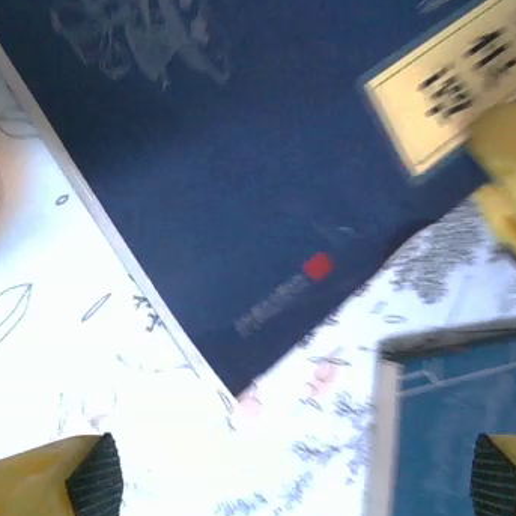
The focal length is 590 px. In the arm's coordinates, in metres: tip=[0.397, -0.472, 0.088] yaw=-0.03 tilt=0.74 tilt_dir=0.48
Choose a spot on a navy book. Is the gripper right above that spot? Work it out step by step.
Navy book: pixel (250, 142)
Going straight down, the gripper lands at: (130, 368)
Gap right in the picture: about 0.031 m
Gap up in the picture: about 0.055 m
Picture right, in the arm's axes = (cos(yaw), sin(yaw)) = (cos(-0.03), sin(-0.03)) = (1.000, -0.030)
Picture up, in the arm's axes = (-sin(yaw), cos(yaw)) = (0.030, 1.000)
Move = gap right * picture right + gap up * picture up = 0.031 * (1.000, -0.030) + 0.055 * (0.030, 1.000) = (0.033, 0.054) m
Goal = tip + move = (0.397, -0.472) + (0.033, 0.054) = (0.430, -0.418) m
Length of the move = sqrt(0.033^2 + 0.054^2) = 0.063 m
Lined up (within 0.02 m)? 0.063 >= 0.02, so no
